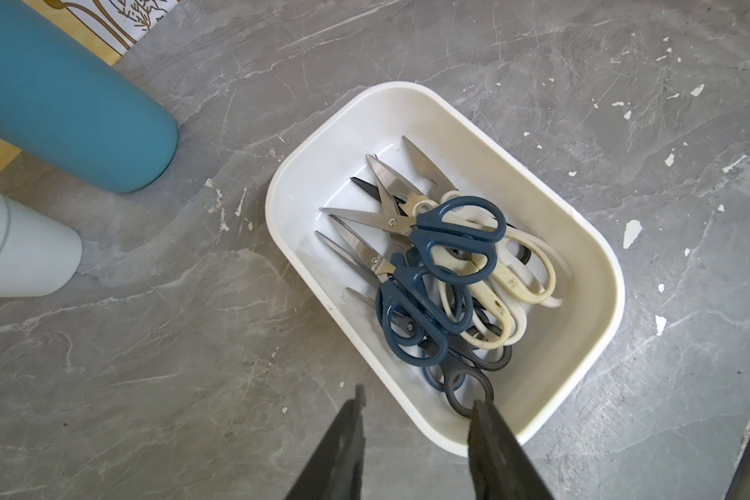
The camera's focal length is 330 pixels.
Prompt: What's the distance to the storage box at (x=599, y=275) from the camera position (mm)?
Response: 217

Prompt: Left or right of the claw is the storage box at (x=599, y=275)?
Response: right

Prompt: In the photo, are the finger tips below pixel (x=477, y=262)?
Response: yes

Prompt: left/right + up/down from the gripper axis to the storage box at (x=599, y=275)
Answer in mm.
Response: right 124; down 33

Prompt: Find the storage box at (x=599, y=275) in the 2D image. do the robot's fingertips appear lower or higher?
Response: lower

